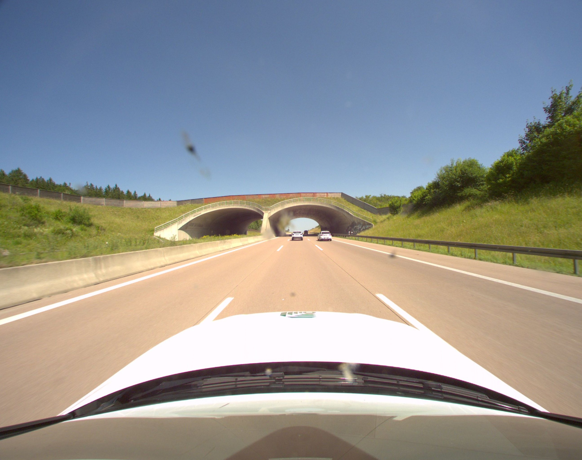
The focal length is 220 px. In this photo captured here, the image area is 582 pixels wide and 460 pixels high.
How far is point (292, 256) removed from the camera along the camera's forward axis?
43.1 ft

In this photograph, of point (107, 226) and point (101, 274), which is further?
point (107, 226)

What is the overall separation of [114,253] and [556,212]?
2324 centimetres

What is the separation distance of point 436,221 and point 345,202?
117 ft

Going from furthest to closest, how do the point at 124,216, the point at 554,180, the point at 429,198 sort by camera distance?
the point at 124,216 → the point at 429,198 → the point at 554,180

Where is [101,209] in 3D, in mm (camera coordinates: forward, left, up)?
(49824, 44366, 4316)

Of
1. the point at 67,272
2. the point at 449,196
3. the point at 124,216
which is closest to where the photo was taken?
the point at 67,272

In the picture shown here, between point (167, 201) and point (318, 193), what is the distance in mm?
42819

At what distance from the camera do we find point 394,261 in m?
10.5

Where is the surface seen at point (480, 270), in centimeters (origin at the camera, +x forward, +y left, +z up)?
(784, -667, -148)

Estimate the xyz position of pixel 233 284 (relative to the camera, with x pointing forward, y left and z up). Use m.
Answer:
(6.41, 1.82, -1.61)

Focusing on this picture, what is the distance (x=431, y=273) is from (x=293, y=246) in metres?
14.0

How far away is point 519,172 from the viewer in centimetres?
1910

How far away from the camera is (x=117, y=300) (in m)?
5.05

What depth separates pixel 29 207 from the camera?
30600 mm

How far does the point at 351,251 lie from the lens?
1585 centimetres

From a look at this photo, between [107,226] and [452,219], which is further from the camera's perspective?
[107,226]

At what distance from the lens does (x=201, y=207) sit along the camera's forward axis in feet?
194

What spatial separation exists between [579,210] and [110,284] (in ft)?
73.6

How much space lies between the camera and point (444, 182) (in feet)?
94.9

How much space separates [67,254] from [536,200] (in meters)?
26.6

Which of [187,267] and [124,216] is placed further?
[124,216]

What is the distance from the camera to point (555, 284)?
587 centimetres
